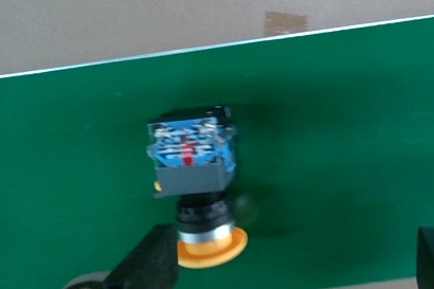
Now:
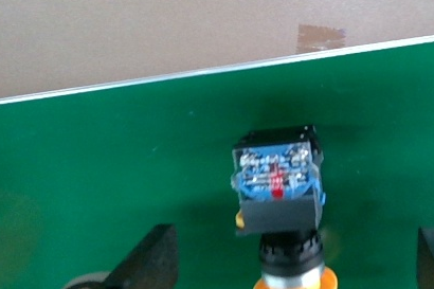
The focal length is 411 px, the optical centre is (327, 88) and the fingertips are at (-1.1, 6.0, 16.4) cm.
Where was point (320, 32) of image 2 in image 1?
[284, 18]
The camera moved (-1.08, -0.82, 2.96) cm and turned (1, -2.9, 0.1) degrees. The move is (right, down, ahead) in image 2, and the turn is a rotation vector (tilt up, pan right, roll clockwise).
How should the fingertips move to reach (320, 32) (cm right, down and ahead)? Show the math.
In image 1: (284, 18)
Lens distortion: small
Corrected for the turn = (284, 18) rotated by (-1, 2.9, -0.1) degrees = (305, 26)
Shift in x = 305 - 320 = -15 px
Pixels from centre = 305 - 327 = -22 px
Depth = (focal length × move right - pixels from centre × move ahead) / shift = (411 × (-1.08) - (-22) × 2.96) / (-15) = (-443.88 - (-65.12)) / (-15) = -378.76 / (-15) = 25.3 cm
Right of the camera = (x - centre x) × depth / focal length = (320 - 327) × 25.3 / 411 = -0.4 cm
Down from the camera = (y - centre y) × depth / focal length = (32 - 88) × 25.3 / 411 = -3.4 cm
From the fingertips = (right, down, depth) - fingertips = (-0.4, -3.4, 25.3) - (-1.1, 6.0, 16.4) = (0.7, -9.4, 8.9) cm
If I closed now, would that point be between the fingertips? no
